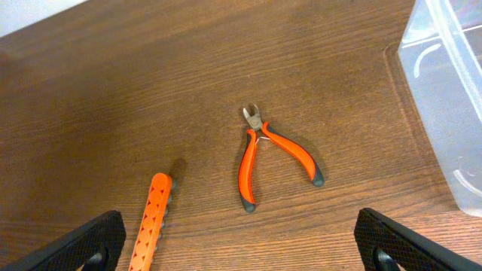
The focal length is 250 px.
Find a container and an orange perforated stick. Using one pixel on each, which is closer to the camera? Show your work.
Container: pixel (440, 44), depth ~ 15.2 cm
Orange perforated stick: pixel (161, 184), depth ~ 25.7 cm
Compare the depths: 15.2 < 25.7
Closer: container
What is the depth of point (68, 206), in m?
0.32
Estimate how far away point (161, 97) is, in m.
0.32
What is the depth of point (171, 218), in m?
0.27
